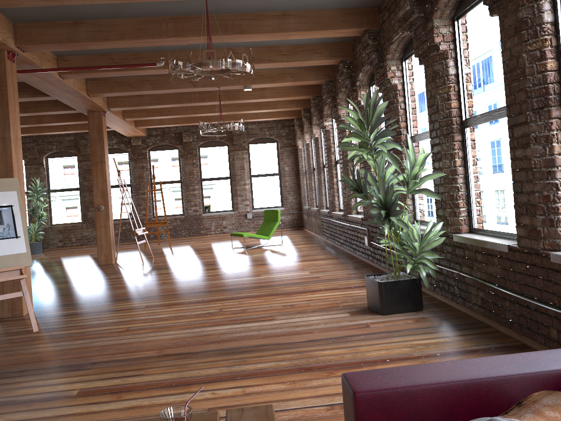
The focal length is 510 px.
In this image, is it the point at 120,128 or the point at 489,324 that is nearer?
the point at 489,324

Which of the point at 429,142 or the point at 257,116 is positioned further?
the point at 257,116

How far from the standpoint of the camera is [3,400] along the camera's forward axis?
3.40 meters

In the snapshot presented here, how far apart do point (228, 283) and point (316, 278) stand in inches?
47.8

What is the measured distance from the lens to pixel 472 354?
358 cm

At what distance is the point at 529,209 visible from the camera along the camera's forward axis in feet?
11.5

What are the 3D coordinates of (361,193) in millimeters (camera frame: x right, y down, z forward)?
(779, -165, 4928)

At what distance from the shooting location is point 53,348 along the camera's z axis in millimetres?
4543

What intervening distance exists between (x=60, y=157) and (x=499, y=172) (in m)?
13.7

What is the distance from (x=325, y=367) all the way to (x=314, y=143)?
29.9 feet

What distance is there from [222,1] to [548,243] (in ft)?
13.8

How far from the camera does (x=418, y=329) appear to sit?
426 centimetres

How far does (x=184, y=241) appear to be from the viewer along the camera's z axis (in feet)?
47.7

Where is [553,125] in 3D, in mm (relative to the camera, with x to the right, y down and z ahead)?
(1757, -549, 3293)

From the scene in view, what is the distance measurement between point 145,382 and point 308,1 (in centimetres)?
447

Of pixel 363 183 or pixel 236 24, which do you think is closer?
pixel 363 183

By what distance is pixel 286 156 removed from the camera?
15.5 metres

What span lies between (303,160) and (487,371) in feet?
44.2

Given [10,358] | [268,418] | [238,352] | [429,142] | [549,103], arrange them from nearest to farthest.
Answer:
[268,418], [549,103], [238,352], [10,358], [429,142]

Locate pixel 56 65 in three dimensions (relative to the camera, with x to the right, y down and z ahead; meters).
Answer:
(-3.21, -2.08, 7.30)

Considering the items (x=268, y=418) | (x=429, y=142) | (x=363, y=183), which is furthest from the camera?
(x=429, y=142)

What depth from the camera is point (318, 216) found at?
12.3m

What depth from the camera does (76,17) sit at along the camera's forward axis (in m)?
5.85
